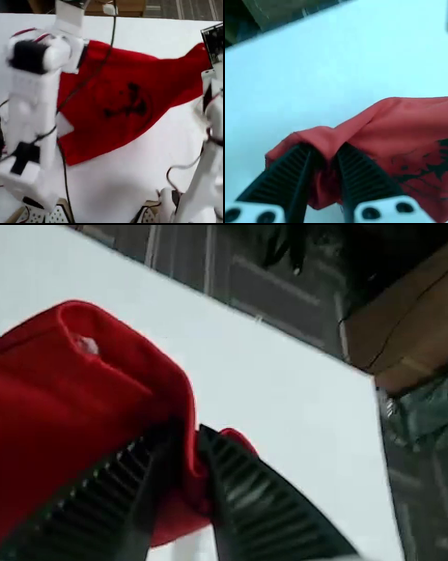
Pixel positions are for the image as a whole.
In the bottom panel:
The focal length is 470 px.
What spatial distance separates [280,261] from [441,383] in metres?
0.998

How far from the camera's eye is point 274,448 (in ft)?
1.642

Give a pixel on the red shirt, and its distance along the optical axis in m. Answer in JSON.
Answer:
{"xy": [5, 432], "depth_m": 0.140}

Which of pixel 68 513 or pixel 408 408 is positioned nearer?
pixel 68 513

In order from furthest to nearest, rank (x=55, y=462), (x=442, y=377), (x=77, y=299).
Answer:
(x=442, y=377), (x=77, y=299), (x=55, y=462)

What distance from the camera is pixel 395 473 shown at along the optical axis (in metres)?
2.166

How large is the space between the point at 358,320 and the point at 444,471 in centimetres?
86.6

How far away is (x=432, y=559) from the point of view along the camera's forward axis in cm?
204.2

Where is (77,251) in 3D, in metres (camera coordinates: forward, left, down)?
(0.465, 0.149, -0.143)

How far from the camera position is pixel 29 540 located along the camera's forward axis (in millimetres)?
88

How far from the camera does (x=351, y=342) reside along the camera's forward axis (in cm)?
236.4

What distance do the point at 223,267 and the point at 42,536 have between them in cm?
220.7

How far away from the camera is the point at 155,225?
2.071 meters

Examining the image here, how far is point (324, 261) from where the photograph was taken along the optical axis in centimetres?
273.5

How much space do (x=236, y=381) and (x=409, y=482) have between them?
1.917 meters

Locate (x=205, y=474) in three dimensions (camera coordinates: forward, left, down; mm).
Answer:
(122, 5, 21)

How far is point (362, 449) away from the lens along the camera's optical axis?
1.918 ft

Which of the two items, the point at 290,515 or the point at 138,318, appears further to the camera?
the point at 138,318
